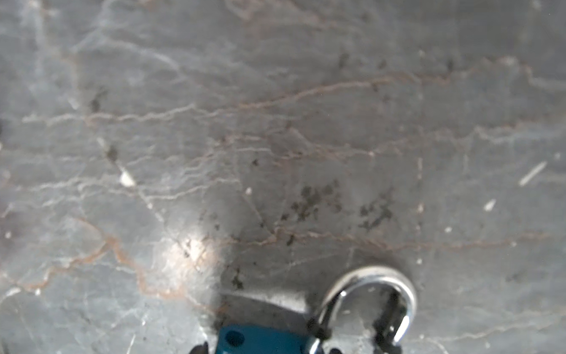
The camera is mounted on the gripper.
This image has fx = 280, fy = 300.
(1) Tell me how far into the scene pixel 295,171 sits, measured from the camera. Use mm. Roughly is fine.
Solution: 83mm.
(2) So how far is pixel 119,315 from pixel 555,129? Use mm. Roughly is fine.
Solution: 145mm.
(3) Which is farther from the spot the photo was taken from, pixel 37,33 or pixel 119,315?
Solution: Pixel 119,315.
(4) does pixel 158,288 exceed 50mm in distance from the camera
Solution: Yes.
